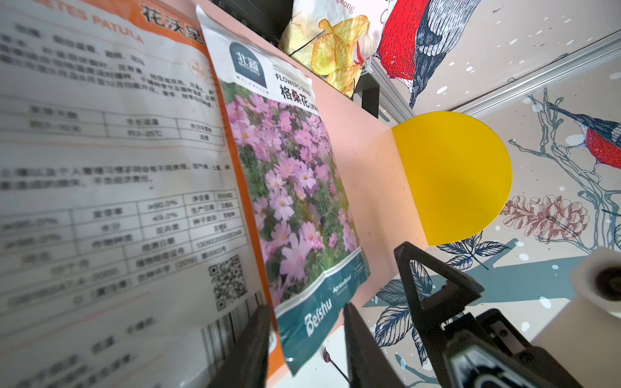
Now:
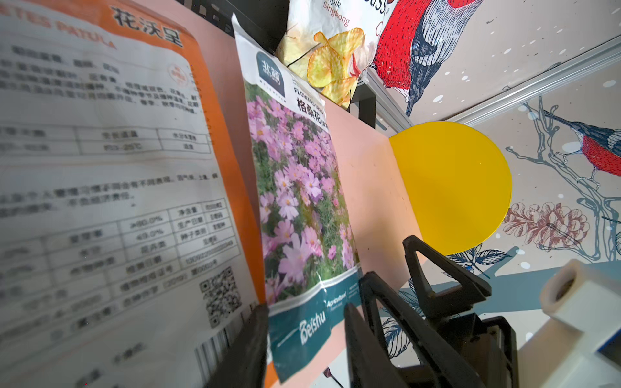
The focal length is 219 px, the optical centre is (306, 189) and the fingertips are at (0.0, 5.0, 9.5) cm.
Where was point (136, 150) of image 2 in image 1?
[156, 137]
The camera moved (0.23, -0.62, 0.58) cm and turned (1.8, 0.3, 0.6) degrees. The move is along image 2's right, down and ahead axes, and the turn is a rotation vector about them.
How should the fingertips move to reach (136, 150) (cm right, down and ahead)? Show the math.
In image 1: (156, 137)
Lens distortion: small
Corrected for the turn = (156, 137) rotated by (-1.8, -0.3, -0.6) degrees = (155, 146)
Parallax in x = 155 - 136 = 19 px
Pixels from centre = 155 - 306 = -151 px
Depth = (focal length · move right - pixels from centre · move ahead) / parallax = (219 · 0.23 - (-151) · 0.58) / 19 = (50.37 - (-87.58)) / 19 = 137.95 / 19 = 7.3 cm
Right of the camera = (x - centre x) · depth / focal length = (136 - 306) · 7.3 / 219 = -5.7 cm
Down from the camera = (y - centre y) · depth / focal length = (150 - 189) · 7.3 / 219 = -1.3 cm
Offset = (right, down, depth) - fingertips = (-5.7, -1.3, 7.3) - (0.0, 5.0, 9.5) = (-5.7, -6.3, -2.2) cm
Between the fingers? no
